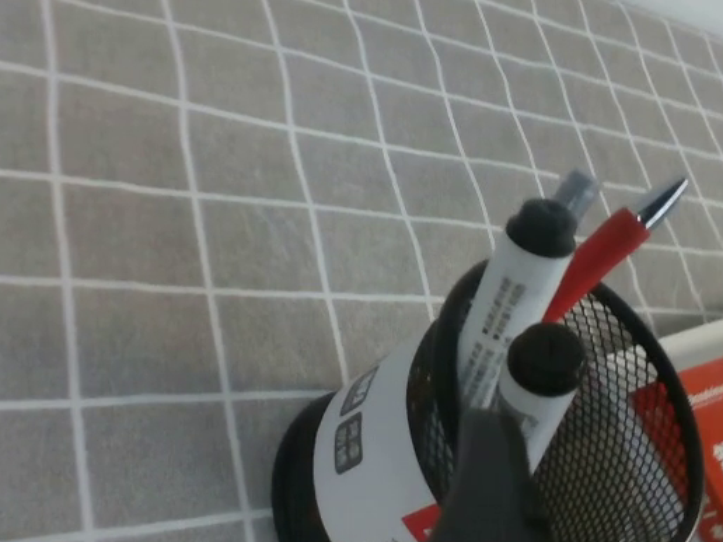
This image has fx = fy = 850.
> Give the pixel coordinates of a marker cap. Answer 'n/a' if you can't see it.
545,356
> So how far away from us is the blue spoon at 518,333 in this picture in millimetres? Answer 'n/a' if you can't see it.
n/a
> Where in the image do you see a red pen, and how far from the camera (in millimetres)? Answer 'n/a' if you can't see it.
598,256, 233 millimetres
